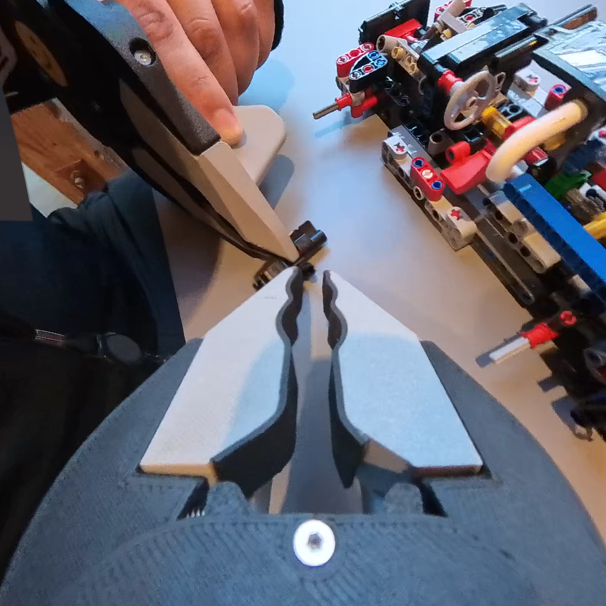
**Can you tell how far the surface at column 22, row 92 is from the camera?
Options: 32.5 cm | 18.0 cm**
18.0 cm

**Quick sanity check: the surface at column 195, row 252 more than 16 cm out from the camera?
Options: Yes | No**
Yes

**What's the depth of the surface at column 441, row 228 in this frame?
Options: 11.3 cm | 27.3 cm | 17.6 cm | 7.3 cm**
17.6 cm

**How far from the camera would you say the surface at column 87, row 88 is?
Options: 7.2 cm | 68.1 cm | 32.2 cm | 15.2 cm**
15.2 cm

**Need depth of the surface at column 134, row 4 from the camera.
Options: 14.3 cm | 28.0 cm**
14.3 cm

**What depth does the camera see the surface at column 268, row 421 at?
Options: 7.2 cm | 3.3 cm | 0.7 cm | 1.5 cm**
7.2 cm

